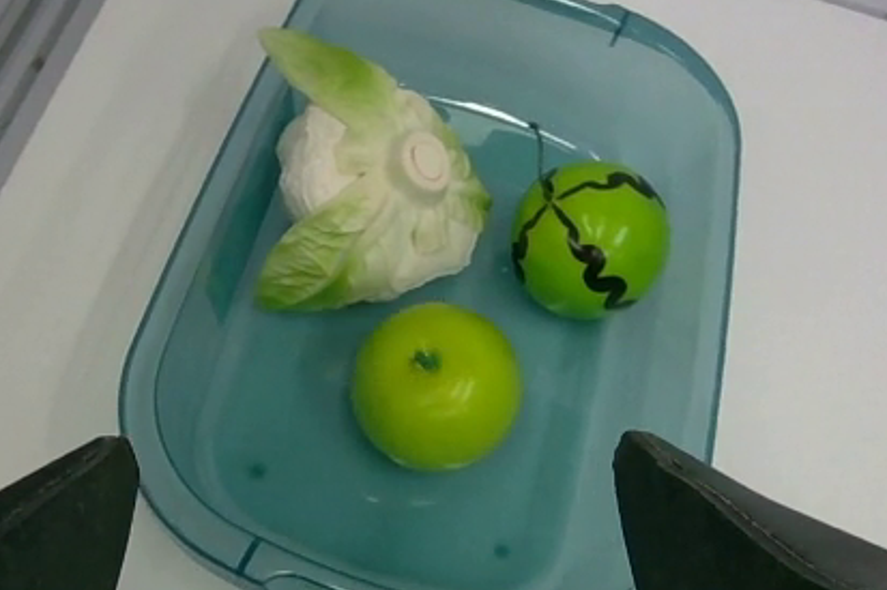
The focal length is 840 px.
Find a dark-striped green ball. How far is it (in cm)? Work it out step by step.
Location: (591, 239)
Endpoints: (512, 240), (669, 240)
Size in pixels = 669 - 512 = 157 px
Real size ~ 7.8 cm
Distance = focal length * real size / size in pixels = 840 * 7.8 / 157 = 41.7 cm
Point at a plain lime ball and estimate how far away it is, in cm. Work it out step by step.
Location: (437, 382)
Endpoints: (351, 387), (520, 387)
Size in pixels = 520 - 351 = 169 px
Real size ~ 7.9 cm
Distance = focal length * real size / size in pixels = 840 * 7.9 / 169 = 39.3 cm
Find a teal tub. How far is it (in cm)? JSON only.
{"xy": [679, 71], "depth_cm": 46.9}
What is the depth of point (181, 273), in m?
0.365
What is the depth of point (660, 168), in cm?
48.8
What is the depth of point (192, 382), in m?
0.394
